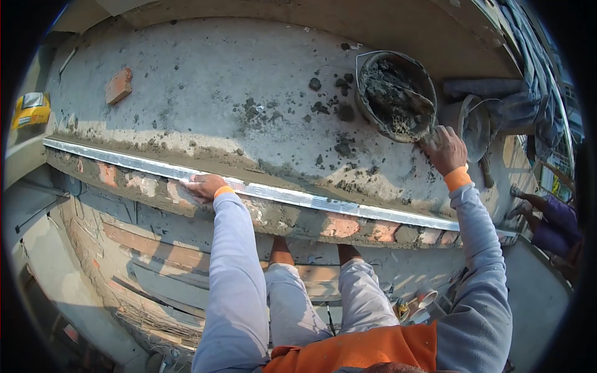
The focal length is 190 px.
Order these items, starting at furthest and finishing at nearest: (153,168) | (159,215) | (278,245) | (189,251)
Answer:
(189,251)
(159,215)
(278,245)
(153,168)

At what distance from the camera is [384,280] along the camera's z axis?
4.279 feet

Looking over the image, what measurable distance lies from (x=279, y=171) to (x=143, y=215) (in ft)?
3.38

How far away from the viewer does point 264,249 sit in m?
1.08

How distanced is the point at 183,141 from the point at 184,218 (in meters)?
0.63

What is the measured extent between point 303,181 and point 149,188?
522 mm

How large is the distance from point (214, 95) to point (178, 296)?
1.43 metres

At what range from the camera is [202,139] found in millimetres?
536

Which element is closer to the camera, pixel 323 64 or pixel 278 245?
pixel 323 64

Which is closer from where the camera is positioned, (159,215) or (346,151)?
(346,151)

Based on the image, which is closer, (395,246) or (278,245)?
(395,246)

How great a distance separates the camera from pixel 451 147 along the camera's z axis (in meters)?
0.30

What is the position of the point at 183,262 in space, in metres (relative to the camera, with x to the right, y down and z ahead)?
(-0.780, 0.510, 1.059)

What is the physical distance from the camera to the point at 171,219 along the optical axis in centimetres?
96.1

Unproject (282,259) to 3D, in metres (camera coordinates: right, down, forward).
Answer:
(-0.067, 0.296, 0.750)

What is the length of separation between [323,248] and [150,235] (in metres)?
1.14

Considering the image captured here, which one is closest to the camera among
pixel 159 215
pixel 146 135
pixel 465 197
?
pixel 465 197

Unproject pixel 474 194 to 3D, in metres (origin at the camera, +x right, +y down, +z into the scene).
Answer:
(0.367, 0.016, 0.273)

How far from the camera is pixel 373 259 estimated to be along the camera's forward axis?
121.5 cm

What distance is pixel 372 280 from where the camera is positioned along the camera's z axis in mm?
603

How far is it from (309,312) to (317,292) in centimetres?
80.7

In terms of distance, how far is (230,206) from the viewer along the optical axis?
1.365 ft

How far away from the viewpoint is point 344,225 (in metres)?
0.60
